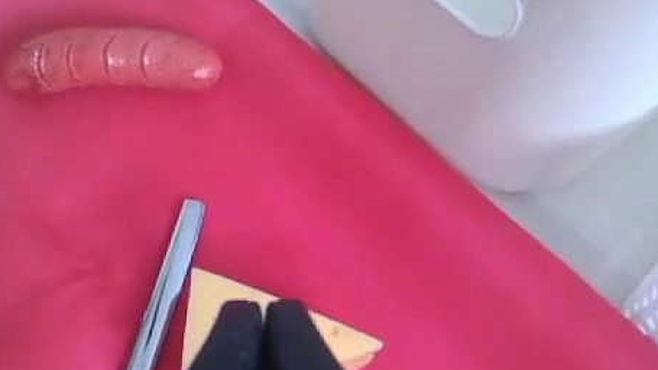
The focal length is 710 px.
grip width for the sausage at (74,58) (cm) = 2.5
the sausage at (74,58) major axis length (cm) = 9.3
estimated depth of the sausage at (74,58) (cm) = 30.7
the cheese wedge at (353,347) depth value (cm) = 24.3
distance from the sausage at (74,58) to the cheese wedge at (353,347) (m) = 0.167
